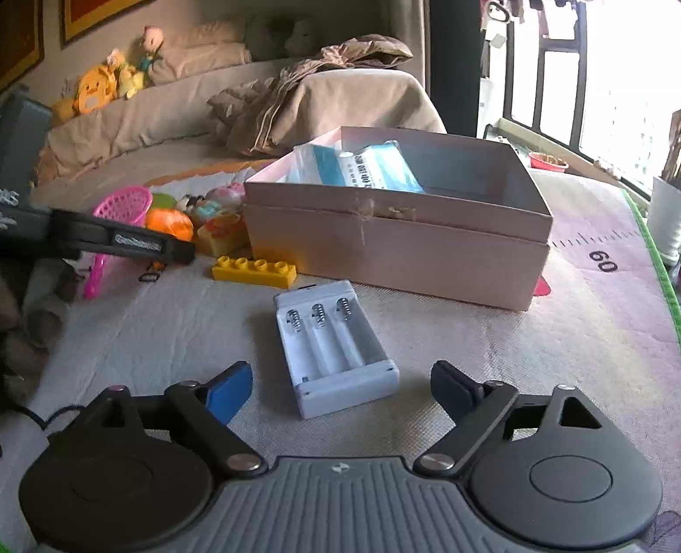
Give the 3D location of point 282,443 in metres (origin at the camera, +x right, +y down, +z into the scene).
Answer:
(-0.026, 0.074, 0.130)

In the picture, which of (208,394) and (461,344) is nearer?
(208,394)

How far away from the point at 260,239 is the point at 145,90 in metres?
1.38

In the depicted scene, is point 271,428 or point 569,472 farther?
point 271,428

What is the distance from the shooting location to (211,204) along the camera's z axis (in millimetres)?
280

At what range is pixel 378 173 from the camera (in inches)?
9.85

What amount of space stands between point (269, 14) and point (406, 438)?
151.8 centimetres

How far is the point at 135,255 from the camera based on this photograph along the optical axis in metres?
0.17

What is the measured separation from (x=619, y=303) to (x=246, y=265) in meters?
0.29

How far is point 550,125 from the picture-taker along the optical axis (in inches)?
95.38

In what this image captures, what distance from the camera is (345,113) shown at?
628mm

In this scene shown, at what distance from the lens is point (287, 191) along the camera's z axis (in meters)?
0.20

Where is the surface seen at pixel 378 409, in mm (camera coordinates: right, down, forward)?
(18, 62, 143)

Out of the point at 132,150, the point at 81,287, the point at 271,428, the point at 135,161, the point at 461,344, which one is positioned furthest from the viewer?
the point at 132,150

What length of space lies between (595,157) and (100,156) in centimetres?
326.2

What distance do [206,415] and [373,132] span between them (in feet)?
1.10

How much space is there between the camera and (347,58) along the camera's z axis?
2.439 ft

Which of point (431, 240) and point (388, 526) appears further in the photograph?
point (431, 240)

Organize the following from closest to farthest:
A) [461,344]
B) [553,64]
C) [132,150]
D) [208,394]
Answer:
[208,394], [461,344], [132,150], [553,64]

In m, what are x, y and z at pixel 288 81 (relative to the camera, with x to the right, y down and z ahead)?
(-0.117, -0.440, 0.636)

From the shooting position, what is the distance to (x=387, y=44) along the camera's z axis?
2.347 feet

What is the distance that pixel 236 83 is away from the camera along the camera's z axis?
1.08m

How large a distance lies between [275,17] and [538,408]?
59.78 inches
